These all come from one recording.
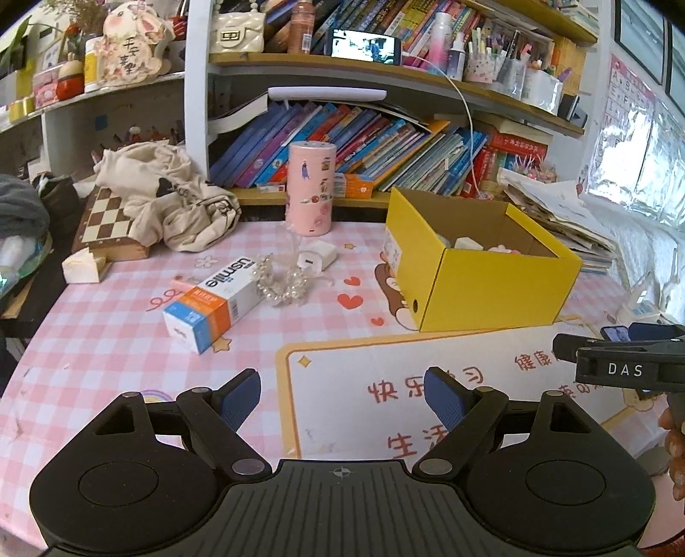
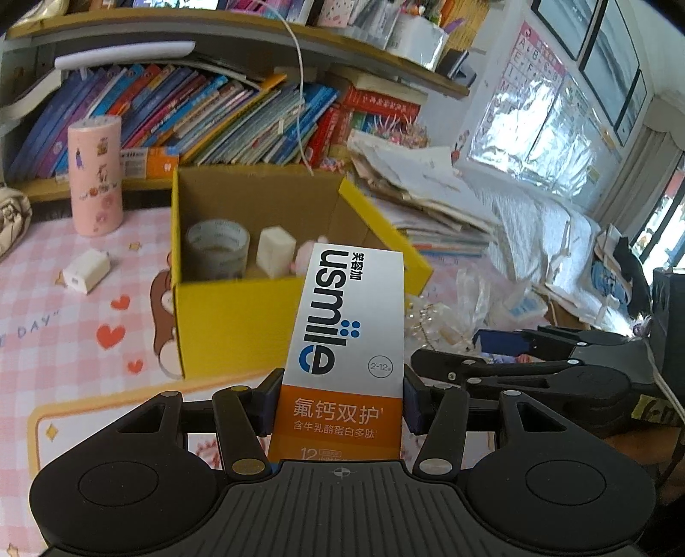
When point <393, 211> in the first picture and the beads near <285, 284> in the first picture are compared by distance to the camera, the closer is the beads near <285, 284> in the first picture.
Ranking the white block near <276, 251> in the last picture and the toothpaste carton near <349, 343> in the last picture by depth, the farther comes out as the white block.
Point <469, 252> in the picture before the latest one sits 13 in from the camera.
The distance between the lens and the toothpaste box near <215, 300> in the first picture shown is 13 in.
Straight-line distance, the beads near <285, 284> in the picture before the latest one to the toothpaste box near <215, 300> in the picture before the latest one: 4 in.
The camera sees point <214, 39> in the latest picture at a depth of 17 in.
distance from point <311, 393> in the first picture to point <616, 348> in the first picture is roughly 10 in
